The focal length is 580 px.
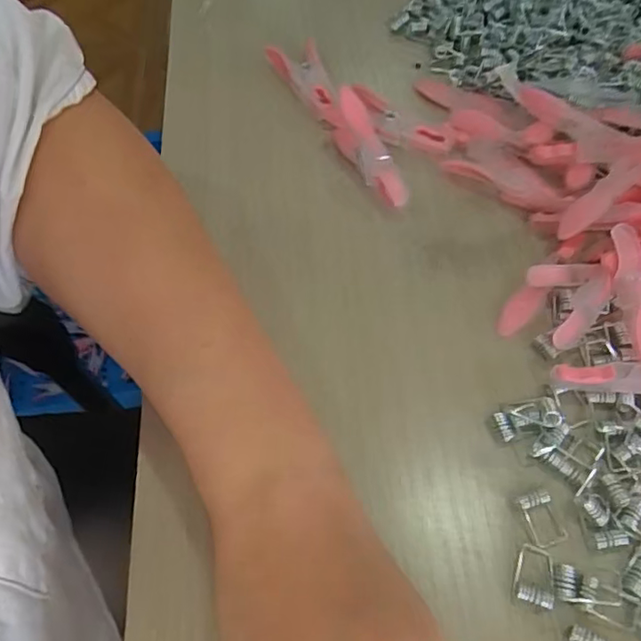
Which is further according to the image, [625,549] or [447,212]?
[447,212]

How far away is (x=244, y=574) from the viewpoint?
183mm

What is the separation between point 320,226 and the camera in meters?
0.333

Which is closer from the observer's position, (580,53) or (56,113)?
(56,113)

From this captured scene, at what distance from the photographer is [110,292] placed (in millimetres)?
243

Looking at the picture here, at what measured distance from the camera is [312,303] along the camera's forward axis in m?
0.308

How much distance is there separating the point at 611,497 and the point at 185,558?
17.9 centimetres

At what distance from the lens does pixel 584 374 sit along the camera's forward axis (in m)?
0.258

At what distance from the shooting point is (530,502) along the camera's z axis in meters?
0.237

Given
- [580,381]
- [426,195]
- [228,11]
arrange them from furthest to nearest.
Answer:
[228,11]
[426,195]
[580,381]

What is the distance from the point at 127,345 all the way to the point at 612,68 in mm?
347

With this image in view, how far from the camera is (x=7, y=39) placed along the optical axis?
23.6cm

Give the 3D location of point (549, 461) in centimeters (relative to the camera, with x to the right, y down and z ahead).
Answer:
(9.9, 6.1, 24.7)

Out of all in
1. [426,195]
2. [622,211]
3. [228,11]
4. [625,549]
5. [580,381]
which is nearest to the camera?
[625,549]

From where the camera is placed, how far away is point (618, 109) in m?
0.351

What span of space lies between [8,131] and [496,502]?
0.254 metres

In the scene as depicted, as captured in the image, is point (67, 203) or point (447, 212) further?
point (447, 212)

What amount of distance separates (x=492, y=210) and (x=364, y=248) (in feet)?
0.253

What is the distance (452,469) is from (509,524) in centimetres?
3.2

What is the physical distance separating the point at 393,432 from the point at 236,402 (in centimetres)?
8.6

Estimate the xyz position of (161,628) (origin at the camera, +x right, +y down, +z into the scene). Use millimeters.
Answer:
(-63, 121, 221)

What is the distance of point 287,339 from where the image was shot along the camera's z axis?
0.972 feet

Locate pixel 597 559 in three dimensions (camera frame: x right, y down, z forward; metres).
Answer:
(0.111, 0.096, 0.228)
